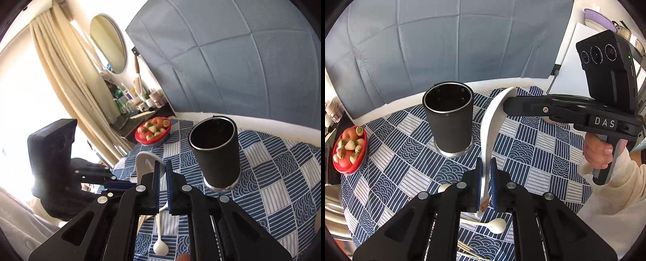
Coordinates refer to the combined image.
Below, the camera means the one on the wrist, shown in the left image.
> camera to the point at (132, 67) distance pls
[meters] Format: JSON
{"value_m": 0.762}
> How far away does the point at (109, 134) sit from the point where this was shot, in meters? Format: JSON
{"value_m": 1.165}
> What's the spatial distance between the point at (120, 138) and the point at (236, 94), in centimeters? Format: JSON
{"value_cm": 109.8}
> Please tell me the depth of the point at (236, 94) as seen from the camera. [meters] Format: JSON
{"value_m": 0.377}
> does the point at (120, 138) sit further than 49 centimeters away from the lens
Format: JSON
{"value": true}
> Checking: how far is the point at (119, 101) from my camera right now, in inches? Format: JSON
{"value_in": 42.4}
